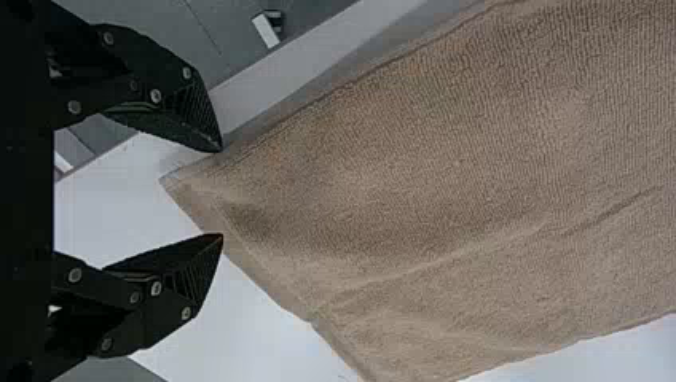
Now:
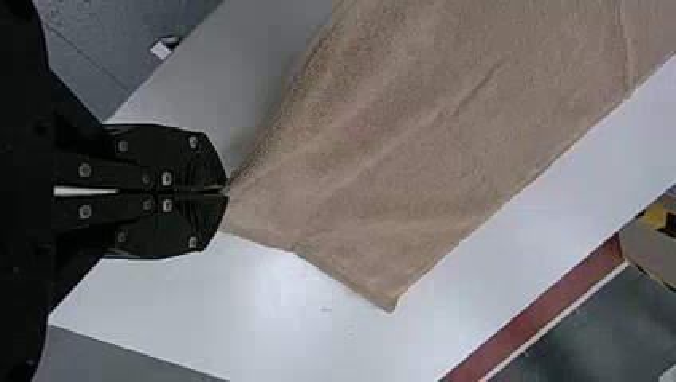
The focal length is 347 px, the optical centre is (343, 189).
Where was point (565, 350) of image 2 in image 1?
out of view
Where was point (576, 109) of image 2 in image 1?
out of view
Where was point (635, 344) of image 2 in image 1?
out of view
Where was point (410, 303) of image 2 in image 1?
out of view
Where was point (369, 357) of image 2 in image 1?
out of view
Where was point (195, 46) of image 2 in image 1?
[283, 63]
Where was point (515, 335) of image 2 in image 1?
out of view
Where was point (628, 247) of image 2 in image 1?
out of view
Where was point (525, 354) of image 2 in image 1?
out of view
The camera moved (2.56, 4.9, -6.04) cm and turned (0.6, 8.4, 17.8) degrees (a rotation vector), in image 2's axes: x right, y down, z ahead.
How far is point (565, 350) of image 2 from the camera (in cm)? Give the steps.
In image 1: out of view, so can't triangulate
Depth by eye ~ 303.0 cm
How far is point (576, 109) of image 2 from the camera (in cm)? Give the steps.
In image 1: out of view, so can't triangulate
Depth by eye ~ 37.4 cm
